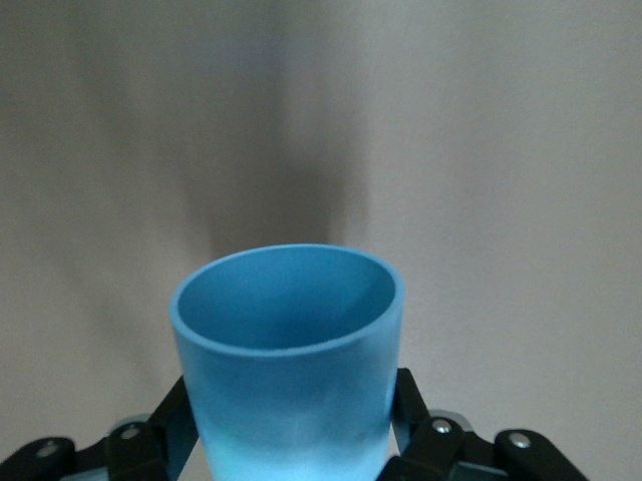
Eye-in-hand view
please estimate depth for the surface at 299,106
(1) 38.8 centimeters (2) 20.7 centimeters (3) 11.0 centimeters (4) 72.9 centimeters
2
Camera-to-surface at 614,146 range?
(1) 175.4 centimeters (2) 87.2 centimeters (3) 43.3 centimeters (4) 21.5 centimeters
4
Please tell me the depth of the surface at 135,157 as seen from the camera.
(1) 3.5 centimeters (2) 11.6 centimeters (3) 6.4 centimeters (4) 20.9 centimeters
4
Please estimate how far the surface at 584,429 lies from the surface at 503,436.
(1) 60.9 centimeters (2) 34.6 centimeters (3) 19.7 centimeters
3
